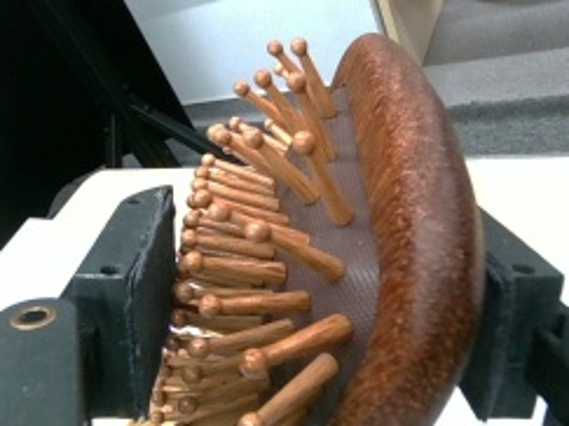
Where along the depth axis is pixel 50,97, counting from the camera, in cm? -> about 141.5 cm
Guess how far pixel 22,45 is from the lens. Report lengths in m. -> about 1.319 m
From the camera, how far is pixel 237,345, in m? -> about 0.088 m
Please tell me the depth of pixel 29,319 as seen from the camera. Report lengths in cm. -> about 7.0 cm
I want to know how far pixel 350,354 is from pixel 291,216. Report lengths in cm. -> about 3.0 cm
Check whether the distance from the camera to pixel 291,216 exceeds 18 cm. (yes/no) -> no
